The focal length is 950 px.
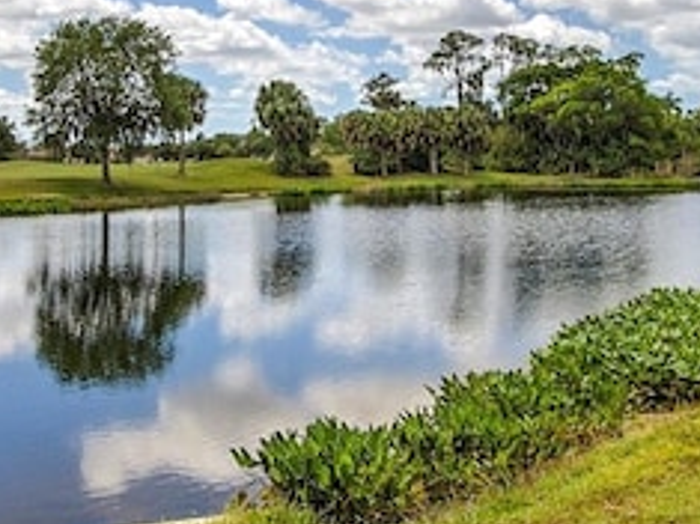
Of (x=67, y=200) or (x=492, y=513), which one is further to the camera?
(x=67, y=200)

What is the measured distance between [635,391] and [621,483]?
477 cm

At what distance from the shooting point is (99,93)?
67328 mm

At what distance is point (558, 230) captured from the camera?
41643 millimetres

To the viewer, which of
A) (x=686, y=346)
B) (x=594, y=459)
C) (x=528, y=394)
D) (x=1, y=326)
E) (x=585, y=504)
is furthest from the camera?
(x=1, y=326)

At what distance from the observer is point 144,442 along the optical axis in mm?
13098

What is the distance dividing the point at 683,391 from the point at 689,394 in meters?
0.08

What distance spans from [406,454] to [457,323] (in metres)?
11.2

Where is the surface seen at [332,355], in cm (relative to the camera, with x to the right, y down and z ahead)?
(-40, 168, 1811)

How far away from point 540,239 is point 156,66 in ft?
131

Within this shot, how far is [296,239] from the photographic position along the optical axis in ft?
132

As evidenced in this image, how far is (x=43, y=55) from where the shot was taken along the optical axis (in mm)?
66331

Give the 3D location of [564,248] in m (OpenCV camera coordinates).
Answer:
(7.46, -0.61, 34.94)

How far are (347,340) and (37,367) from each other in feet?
19.8

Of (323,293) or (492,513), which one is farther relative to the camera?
(323,293)

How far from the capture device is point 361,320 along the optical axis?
2168 centimetres

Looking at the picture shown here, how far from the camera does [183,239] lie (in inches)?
1631

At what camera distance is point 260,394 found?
15449mm

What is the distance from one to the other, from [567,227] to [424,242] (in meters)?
8.05

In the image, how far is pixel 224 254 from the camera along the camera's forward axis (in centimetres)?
3550

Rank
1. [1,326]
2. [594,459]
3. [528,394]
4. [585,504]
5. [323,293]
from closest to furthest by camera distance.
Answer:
[585,504] → [594,459] → [528,394] → [1,326] → [323,293]

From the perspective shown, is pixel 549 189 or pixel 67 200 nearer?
pixel 67 200

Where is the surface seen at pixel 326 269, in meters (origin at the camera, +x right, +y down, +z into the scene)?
(-0.84, 0.16, 30.47)
